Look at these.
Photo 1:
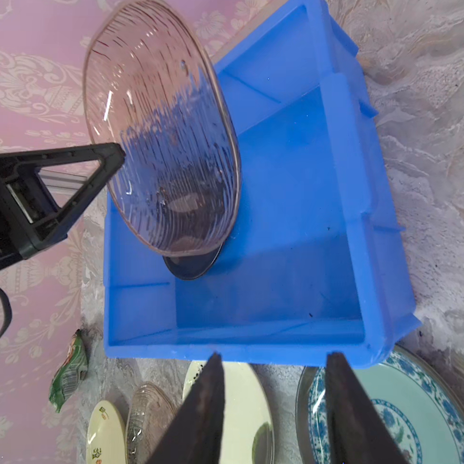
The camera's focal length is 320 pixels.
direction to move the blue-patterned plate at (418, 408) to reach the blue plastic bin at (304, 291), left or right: left
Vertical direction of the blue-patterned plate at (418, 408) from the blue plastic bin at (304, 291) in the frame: down
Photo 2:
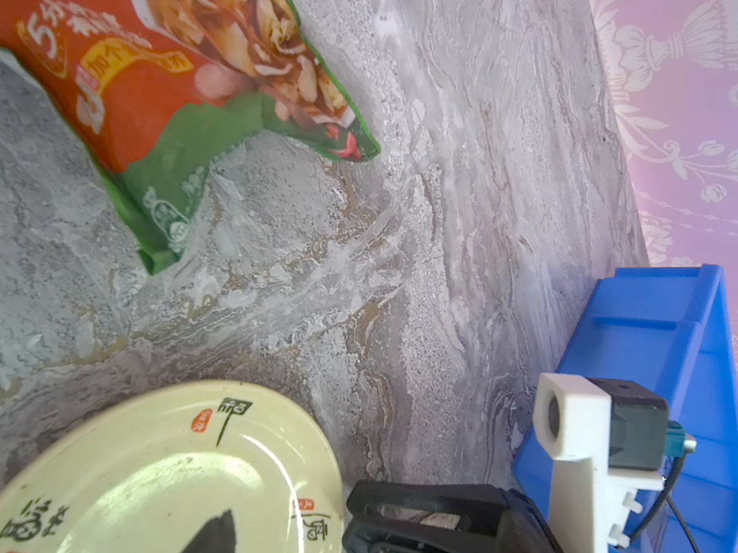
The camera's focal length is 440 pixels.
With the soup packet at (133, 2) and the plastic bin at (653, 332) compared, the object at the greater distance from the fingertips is the plastic bin.
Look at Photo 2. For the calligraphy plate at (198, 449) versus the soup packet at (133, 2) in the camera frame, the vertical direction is down.
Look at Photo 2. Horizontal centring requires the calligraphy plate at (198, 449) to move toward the right.
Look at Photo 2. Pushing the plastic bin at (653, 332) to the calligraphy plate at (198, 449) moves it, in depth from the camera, closer
